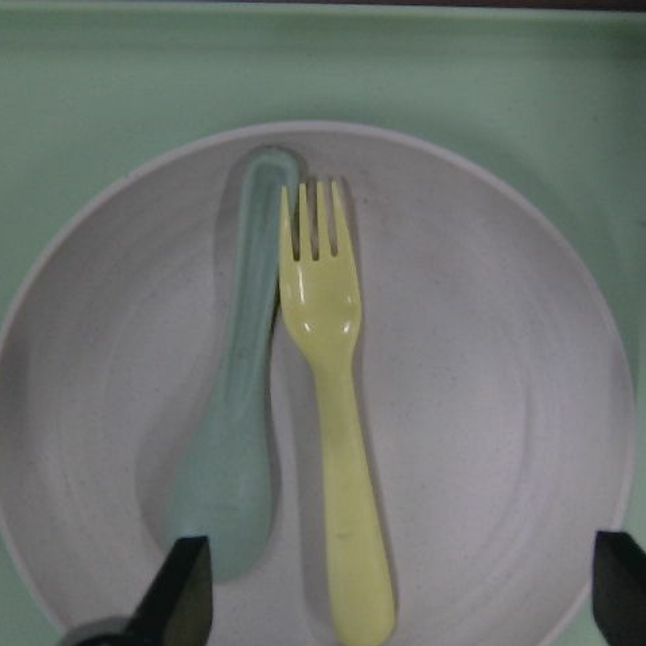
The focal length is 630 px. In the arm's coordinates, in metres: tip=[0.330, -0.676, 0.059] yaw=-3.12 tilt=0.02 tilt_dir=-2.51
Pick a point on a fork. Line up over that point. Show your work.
Fork: pixel (320, 297)
Spot straight below the gripper: (383, 474)
Error right in the picture ≈ -0.020 m
Error up in the picture ≈ 0.062 m
Picture right, in the arm's axes = (cos(yaw), sin(yaw)) = (cos(-3.12), sin(-3.12)) = (-1.000, -0.022)
Picture up, in the arm's axes = (-sin(yaw), cos(yaw)) = (0.022, -1.000)
Move = error right × picture right + error up × picture up = -0.020 × (-1.000, -0.022) + 0.062 × (0.022, -1.000) = (0.021, -0.062) m
New position = tip + move = (0.330, -0.676) + (0.021, -0.062) = (0.351, -0.738) m
Length of the move = √(0.021² + (-0.062)²) = 0.065 m
Lined up before moving (within 0.02 m)? 0.065 ≥ 0.02, so no
